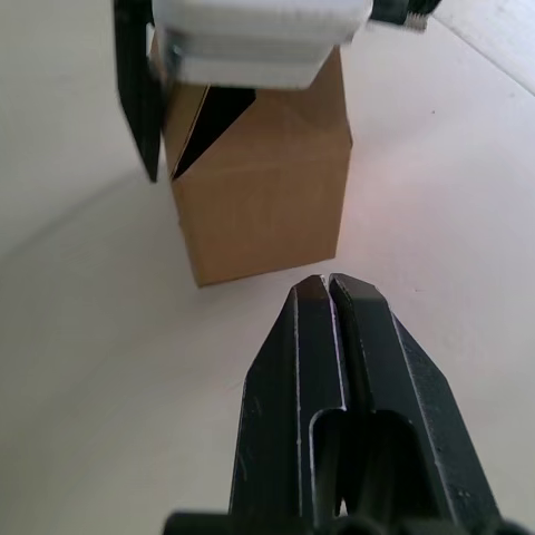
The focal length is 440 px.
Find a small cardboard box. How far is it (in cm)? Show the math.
Location: (258, 158)
Edges: (173, 188), (349, 151)
Size in pixels = √((349 - 173)² + (188 - 151)²) = 180 px
Physical size ≈ 6.0 cm
Distance = focal length · physical size / size in pixels = 440 · 6.0 / 180 = 14.7 cm
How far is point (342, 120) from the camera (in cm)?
14.3
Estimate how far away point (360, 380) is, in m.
0.064
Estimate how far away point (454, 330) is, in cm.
18.3
